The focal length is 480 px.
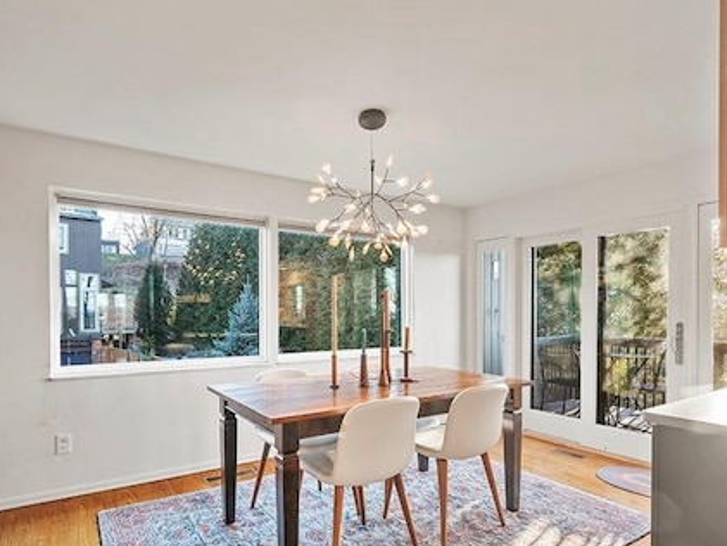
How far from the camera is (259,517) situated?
2695mm

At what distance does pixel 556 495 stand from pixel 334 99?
2830 millimetres

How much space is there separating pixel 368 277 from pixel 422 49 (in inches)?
115

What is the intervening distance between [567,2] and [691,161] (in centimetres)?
243

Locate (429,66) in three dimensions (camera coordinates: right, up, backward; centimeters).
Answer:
(30, 96, -236)

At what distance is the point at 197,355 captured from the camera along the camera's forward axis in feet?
12.2

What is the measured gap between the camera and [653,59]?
7.82 feet

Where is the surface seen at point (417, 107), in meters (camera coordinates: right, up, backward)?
(0.29, 0.92, -2.81)

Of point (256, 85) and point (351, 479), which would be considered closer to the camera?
point (351, 479)

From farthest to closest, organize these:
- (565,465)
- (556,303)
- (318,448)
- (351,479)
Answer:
(556,303)
(565,465)
(318,448)
(351,479)

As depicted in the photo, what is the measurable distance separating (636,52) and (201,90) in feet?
6.87

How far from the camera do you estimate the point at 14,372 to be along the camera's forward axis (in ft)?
9.36

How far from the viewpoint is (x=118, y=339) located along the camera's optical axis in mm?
3366

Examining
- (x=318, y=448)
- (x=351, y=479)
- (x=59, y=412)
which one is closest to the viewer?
(x=351, y=479)

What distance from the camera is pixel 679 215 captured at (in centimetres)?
383

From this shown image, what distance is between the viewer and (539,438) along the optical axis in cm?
461

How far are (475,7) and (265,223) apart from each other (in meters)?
2.55

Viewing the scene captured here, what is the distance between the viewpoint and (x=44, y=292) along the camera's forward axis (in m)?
3.00

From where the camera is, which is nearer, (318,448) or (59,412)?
(318,448)

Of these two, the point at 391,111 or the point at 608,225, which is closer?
the point at 391,111

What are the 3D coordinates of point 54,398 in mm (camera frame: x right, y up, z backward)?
(-2051, -833, -2975)

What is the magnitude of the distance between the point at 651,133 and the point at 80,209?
3.90 m

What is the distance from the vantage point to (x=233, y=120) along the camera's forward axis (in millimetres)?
2916
